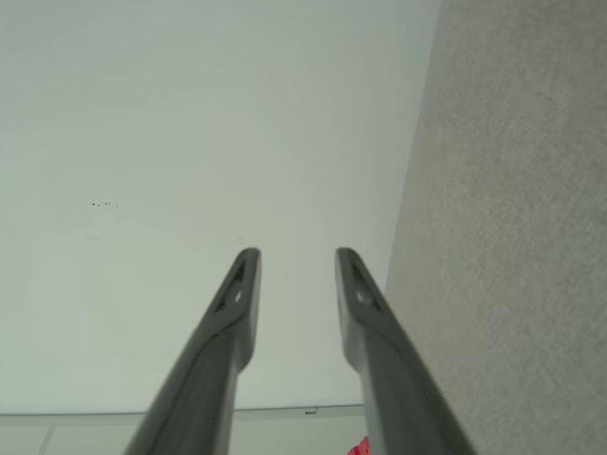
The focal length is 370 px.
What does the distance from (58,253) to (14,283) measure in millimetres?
145

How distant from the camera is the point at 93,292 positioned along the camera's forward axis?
77.5 cm

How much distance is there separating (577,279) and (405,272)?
0.250m

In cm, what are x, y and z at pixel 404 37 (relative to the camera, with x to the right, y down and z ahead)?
(14.3, -27.3, 53.7)

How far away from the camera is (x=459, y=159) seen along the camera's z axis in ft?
0.888

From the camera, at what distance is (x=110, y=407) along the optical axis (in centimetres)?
100.2

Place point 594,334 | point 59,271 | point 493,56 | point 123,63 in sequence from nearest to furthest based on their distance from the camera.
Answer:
point 594,334 < point 493,56 < point 123,63 < point 59,271

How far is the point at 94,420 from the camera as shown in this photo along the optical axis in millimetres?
970

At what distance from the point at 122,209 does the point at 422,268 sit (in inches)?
21.73

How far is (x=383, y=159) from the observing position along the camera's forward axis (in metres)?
0.640

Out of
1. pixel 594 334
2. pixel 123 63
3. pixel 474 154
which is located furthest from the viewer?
pixel 123 63

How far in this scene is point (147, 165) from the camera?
625 millimetres

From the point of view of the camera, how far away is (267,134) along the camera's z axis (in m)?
0.604

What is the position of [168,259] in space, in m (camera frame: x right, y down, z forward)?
(-0.275, 0.065, 0.737)

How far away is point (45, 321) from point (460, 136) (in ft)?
3.056

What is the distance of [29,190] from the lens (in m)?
0.636

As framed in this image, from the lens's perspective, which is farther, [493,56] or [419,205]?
[419,205]

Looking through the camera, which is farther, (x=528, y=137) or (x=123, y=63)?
(x=123, y=63)

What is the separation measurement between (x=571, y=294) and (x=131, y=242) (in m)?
0.711

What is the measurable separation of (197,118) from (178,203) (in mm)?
165

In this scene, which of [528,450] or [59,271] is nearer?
[528,450]

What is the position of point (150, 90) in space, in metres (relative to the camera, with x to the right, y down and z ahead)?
(-0.234, -0.210, 0.559)

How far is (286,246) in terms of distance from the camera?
73.1 centimetres
